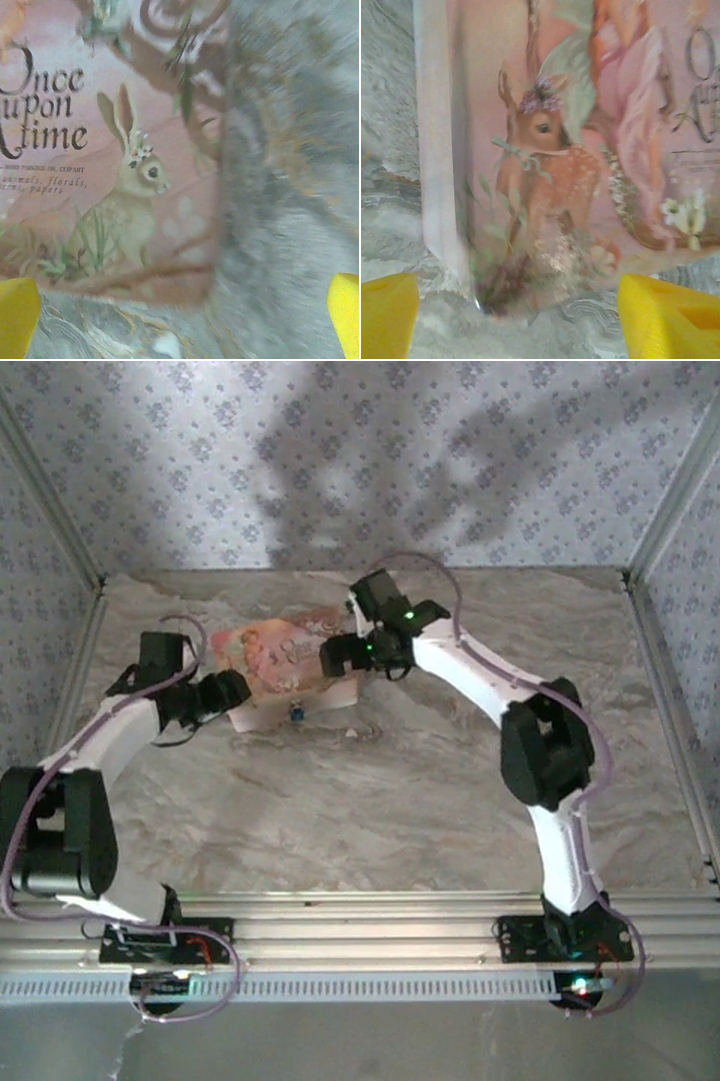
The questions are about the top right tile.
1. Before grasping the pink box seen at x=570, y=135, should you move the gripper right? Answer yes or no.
yes
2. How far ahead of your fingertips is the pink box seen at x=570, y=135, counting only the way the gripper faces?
4.0 cm
